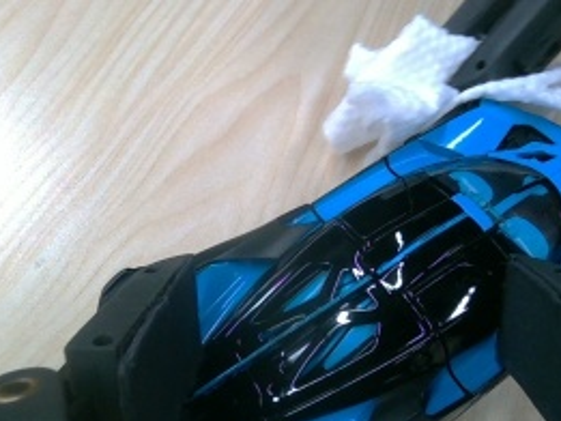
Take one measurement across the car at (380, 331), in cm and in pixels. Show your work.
Physical size ≈ 5.5 cm
Edges: (286, 213), (451, 419)
Size in pixels = √((451 − 286)² + (419 − 213)²) = 264 px
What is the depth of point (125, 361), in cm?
6.3
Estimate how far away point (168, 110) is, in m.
0.174
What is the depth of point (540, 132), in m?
0.135
